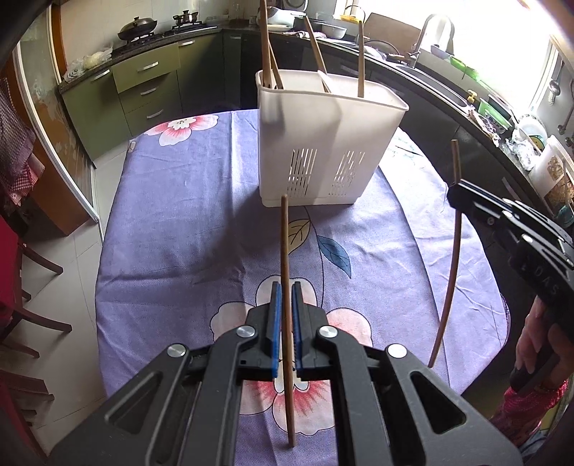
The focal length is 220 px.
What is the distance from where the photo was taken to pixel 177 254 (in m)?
0.232

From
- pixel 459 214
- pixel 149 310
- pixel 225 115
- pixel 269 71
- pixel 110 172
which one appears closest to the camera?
pixel 459 214

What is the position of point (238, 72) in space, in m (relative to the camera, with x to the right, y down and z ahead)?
(-0.345, -1.208, 1.286)

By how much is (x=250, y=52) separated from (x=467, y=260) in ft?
5.135

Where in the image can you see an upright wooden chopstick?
[285,243]

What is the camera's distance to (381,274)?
245 millimetres

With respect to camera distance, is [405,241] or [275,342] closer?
[275,342]

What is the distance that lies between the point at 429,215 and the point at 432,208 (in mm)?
23

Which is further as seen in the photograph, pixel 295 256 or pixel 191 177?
pixel 191 177

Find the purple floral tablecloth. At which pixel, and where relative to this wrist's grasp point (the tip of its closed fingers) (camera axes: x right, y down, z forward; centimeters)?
(179,222), offset (-13.3, -5.1, 12.5)

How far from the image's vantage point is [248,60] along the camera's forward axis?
112.8cm

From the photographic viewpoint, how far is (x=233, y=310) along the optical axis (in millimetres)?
209

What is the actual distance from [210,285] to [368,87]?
0.909ft

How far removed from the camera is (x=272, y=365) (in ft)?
0.220

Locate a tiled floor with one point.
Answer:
(65, 286)

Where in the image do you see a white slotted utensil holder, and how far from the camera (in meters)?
[323, 143], 0.195 meters

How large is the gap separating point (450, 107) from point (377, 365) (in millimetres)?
836

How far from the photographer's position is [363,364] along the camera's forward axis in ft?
0.200

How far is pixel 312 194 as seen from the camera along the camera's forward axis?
0.862 ft

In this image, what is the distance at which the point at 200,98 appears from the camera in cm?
148.3

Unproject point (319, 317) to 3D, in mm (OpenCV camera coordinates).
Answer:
(15, 36, 92)
